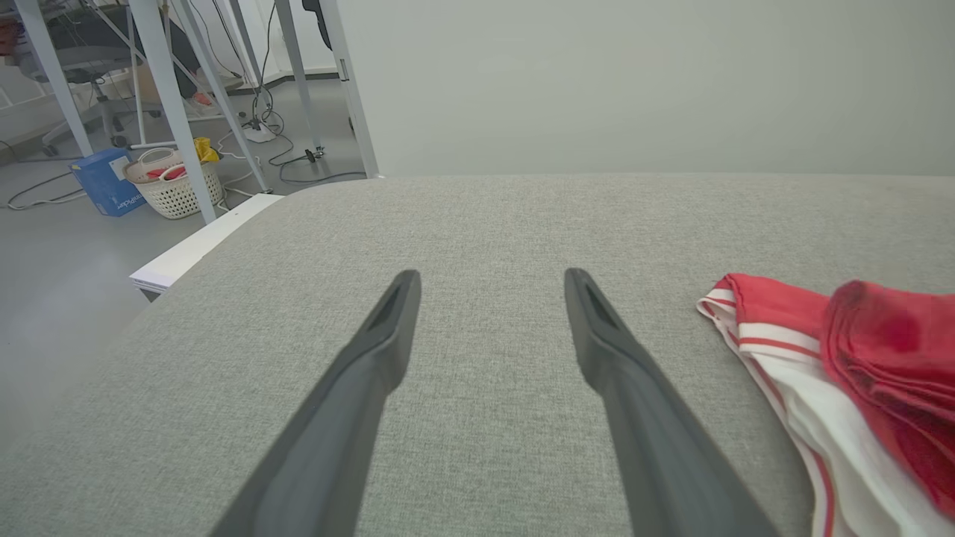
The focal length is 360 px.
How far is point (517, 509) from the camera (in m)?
0.157
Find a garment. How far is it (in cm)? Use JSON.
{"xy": [764, 312], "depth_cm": 19.4}
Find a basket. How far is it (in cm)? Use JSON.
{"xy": [167, 192], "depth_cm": 114.4}
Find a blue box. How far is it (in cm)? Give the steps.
Position in the image: (114, 195)
Edges: (96, 152), (122, 214)
Apparent span = √((122 - 96)² + (214 - 152)²) = 67 px
Physical span ≈ 22.4 cm
Distance = focal length · physical span / apparent span = 360 · 22.4 / 67 = 120.4 cm
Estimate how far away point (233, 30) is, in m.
2.115
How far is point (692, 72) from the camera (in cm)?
52.3
